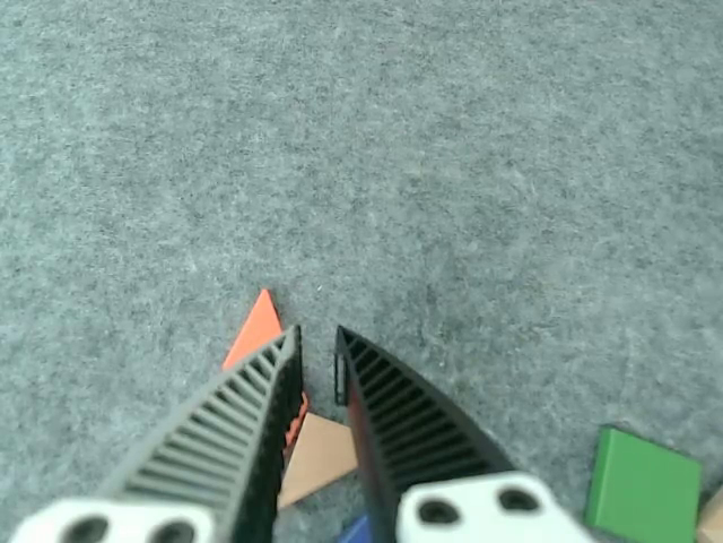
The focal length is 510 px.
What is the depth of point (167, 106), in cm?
23.6
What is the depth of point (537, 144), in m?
0.25
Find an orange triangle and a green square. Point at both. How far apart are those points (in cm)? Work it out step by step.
Orange triangle: at (258, 328), depth ≈ 19.0 cm
Green square: at (642, 492), depth ≈ 18.2 cm
Difference in the image plane ≈ 14.9 cm
Depth difference = 19.0 − 18.2 = 0.8 cm
Straight-line distance = √(difference in the image plane² + depth difference²) = √(14.9² + 0.8²) = 14.9 cm
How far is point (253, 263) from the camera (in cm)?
21.1
